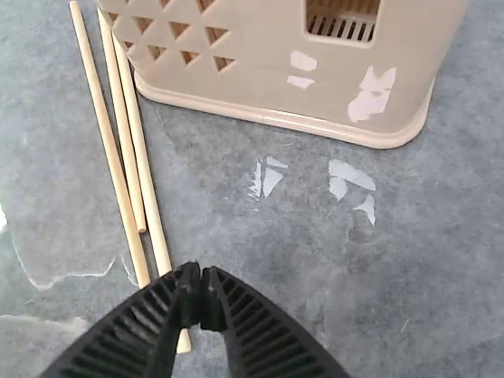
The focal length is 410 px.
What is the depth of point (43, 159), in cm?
21.4
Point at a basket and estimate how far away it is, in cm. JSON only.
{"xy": [338, 65], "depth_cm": 15.0}
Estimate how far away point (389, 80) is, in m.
0.15
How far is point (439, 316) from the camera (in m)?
0.15
